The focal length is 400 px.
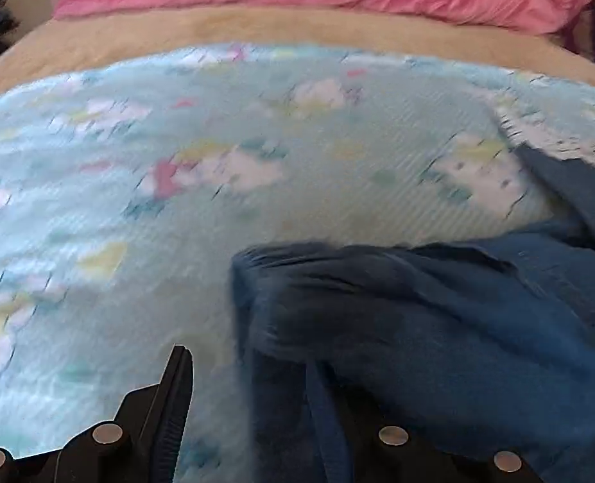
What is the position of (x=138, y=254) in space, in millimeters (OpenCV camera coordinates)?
(-100, 8, 236)

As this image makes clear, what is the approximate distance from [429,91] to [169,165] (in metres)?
0.30

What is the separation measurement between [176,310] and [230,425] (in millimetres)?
74

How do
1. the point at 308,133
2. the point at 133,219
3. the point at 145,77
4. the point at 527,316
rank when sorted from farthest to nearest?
the point at 145,77
the point at 308,133
the point at 133,219
the point at 527,316

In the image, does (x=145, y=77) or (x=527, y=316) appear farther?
(x=145, y=77)

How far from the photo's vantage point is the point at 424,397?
127 mm

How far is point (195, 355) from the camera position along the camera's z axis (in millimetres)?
187

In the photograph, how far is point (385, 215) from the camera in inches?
10.52

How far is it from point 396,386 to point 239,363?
0.284 ft

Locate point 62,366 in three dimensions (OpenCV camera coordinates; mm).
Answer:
(-123, 66, 173)

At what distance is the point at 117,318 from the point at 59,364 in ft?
0.14

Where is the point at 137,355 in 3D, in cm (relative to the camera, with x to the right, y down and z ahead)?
(-8.1, 5.8, 18.4)

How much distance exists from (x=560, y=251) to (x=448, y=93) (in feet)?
0.89

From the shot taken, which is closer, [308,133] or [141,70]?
[308,133]

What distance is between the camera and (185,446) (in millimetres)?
151

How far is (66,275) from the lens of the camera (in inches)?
8.73

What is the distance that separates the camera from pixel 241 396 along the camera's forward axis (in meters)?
0.17

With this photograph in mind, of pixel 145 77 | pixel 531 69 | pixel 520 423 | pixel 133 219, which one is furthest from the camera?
pixel 531 69

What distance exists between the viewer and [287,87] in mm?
416

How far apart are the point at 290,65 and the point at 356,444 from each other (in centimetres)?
47.2

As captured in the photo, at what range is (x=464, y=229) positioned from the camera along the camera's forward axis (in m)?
0.26

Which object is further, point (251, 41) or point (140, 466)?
point (251, 41)

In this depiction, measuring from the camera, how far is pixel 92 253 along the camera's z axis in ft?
0.78
